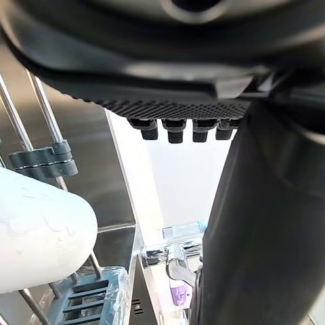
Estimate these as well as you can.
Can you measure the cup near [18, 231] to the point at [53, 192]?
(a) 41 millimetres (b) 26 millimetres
a
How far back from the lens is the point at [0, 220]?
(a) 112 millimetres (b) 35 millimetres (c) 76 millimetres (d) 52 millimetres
a
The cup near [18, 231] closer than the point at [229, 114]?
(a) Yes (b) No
b
